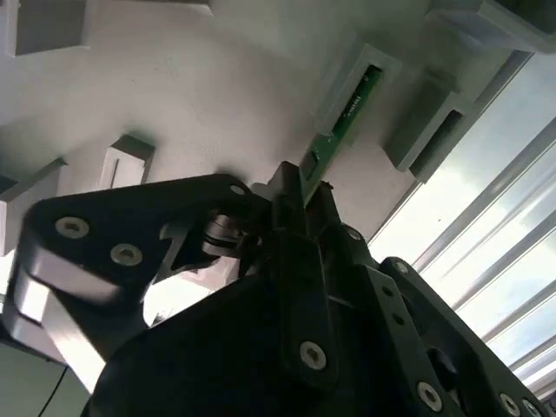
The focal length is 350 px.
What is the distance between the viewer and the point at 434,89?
138 millimetres

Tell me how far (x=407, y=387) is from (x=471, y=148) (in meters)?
0.135

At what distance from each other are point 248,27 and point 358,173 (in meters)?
0.081

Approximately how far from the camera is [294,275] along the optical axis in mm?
84

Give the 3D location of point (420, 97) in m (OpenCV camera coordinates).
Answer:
(0.061, -0.046, 0.146)

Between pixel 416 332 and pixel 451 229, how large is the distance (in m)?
0.123

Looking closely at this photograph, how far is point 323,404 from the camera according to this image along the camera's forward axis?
6.4 cm

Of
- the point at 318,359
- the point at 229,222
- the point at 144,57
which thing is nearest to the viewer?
the point at 318,359

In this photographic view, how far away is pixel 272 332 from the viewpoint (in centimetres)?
7.2

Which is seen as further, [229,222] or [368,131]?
[368,131]

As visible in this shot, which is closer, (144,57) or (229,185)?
(229,185)

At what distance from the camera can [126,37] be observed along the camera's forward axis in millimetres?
139

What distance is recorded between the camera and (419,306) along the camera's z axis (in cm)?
10.9

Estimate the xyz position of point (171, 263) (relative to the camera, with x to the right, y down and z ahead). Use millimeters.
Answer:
(-30, 17, 99)

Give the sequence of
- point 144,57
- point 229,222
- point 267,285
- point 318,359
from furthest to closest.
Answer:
point 144,57, point 229,222, point 267,285, point 318,359

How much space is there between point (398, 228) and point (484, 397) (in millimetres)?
115

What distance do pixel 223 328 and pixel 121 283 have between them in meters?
0.022

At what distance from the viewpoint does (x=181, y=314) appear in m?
0.071

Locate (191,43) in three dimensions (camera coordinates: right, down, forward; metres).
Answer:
(-0.035, -0.067, 0.140)

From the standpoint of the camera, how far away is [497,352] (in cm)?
23.9

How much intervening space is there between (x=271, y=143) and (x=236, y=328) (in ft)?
0.341

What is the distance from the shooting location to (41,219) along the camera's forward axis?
0.072 m

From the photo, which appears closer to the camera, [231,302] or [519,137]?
[231,302]
